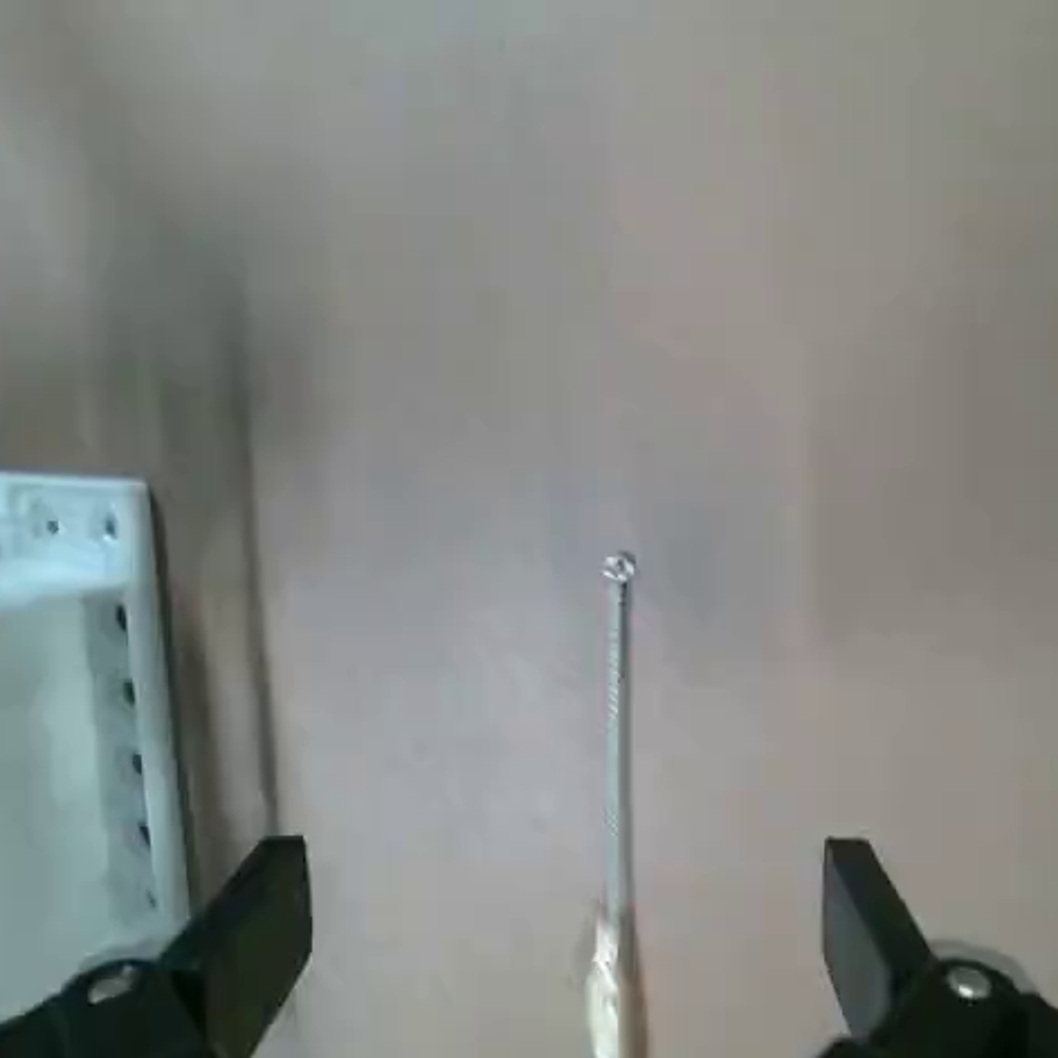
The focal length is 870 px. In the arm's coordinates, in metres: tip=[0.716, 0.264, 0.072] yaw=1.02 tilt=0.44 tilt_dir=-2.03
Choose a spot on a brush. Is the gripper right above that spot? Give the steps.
Brush: at (614, 744)
Spot straight below the gripper: (707, 718)
Error right in the image ≈ -0.026 m
Error up in the image ≈ -0.011 m
Image right, in the arm's axes = (cos(yaw), sin(yaw)) = (cos(1.02), sin(1.02)) = (0.523, 0.852)
Image up, in the arm's axes = (-sin(yaw), cos(yaw)) = (-0.852, 0.523)
Move = error right × image right + error up × image up = -0.026 × (0.523, 0.852) + (-0.011) × (-0.852, 0.523) = (-0.004, -0.028) m
New position = tip + move = (0.716, 0.264) + (-0.004, -0.028) = (0.712, 0.236) m
Length of the move = √((-0.004)² + (-0.028)²) = 0.028 m
Lined up (within 0.02 m)? 0.028 ≥ 0.02, so no
